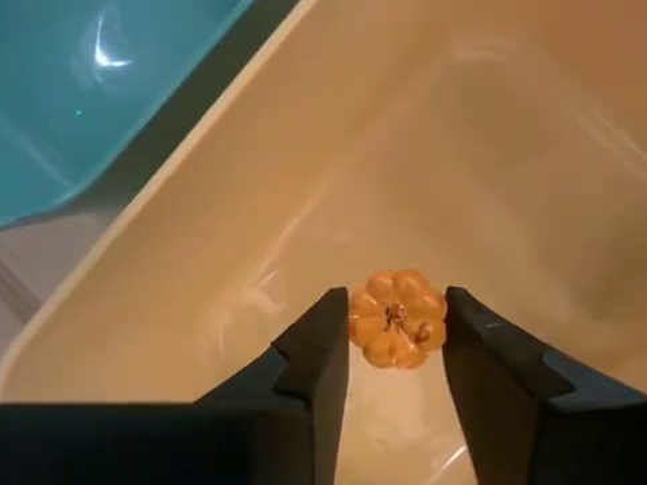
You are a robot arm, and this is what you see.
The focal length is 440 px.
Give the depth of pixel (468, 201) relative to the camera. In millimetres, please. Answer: 159 mm
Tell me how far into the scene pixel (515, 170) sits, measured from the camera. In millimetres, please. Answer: 155 mm
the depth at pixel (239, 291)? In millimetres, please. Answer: 175 mm
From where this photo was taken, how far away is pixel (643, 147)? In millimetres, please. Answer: 141 mm
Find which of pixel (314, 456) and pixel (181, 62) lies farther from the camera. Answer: pixel (181, 62)
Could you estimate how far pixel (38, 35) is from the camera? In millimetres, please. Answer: 189 mm
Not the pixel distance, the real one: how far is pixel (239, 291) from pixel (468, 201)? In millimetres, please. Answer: 95 mm
